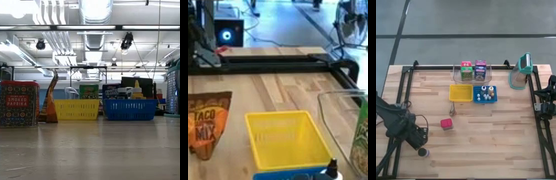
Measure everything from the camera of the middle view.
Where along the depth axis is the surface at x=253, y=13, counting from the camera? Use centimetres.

389.9 centimetres

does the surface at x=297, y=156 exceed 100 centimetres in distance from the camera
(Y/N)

N

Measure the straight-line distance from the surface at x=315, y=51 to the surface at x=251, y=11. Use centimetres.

302.5 centimetres

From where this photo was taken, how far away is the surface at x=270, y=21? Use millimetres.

3815 millimetres

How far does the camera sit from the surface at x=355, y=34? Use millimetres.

3425 millimetres

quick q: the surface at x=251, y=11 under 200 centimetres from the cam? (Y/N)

N

